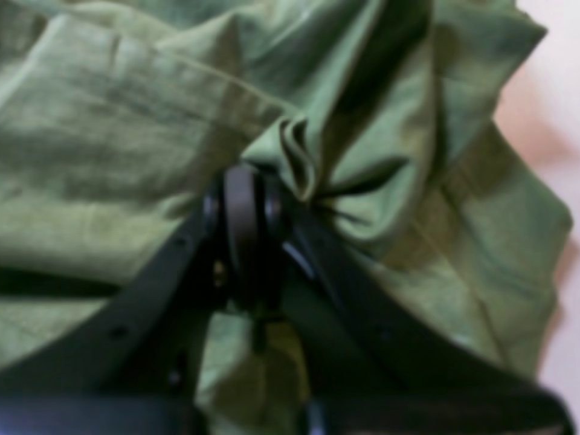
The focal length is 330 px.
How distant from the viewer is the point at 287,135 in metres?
0.109

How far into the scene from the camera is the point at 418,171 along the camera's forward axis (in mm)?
108

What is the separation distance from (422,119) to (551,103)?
0.210 ft

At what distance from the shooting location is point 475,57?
0.384 feet

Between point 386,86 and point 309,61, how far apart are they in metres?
0.027

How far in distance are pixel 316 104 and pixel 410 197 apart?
1.70 inches

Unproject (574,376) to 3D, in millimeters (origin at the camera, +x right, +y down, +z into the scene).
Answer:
(96, 54, 121)

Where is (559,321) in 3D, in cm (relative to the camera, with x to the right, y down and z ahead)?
(9.2, 3.6, 12.3)

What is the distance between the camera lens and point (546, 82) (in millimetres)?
137

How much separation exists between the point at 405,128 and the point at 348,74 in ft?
0.083

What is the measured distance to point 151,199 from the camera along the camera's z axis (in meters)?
0.114

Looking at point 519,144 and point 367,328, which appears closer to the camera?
point 367,328

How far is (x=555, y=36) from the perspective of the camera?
0.141 metres

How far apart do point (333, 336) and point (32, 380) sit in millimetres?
51

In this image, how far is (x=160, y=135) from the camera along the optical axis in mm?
112

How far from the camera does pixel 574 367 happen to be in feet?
0.398

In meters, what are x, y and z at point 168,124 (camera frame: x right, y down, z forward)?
(-0.043, -0.033, 0.112)

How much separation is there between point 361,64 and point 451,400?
103 mm

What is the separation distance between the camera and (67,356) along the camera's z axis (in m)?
0.049
